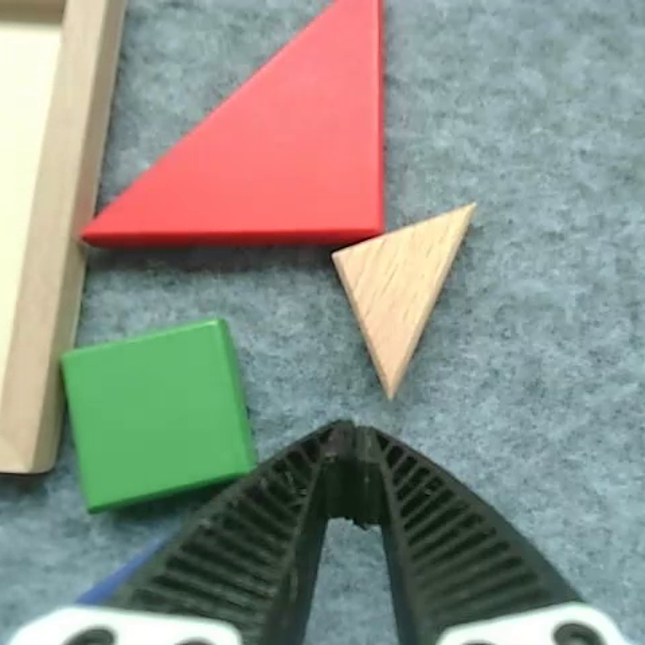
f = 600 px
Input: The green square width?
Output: I'd say 3.5 cm.
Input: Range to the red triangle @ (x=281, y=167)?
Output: It's about 13.6 cm away.
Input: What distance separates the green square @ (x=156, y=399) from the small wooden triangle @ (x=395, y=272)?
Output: Somewhere around 5.7 cm.
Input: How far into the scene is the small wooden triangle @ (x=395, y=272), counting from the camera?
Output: It's roughly 13.1 cm from the lens.
